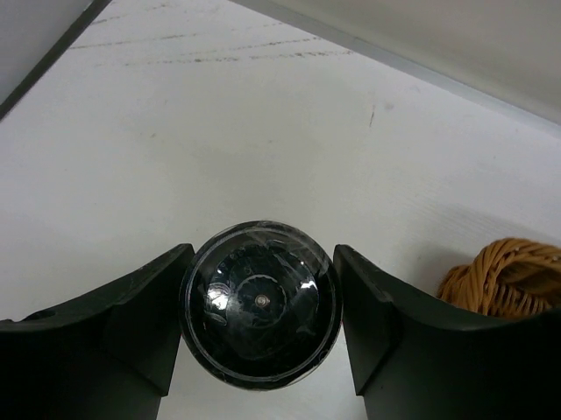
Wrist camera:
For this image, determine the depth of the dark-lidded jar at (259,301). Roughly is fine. 12 cm
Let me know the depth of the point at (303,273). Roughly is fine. 12 cm
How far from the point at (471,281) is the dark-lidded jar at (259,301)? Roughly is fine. 16 cm
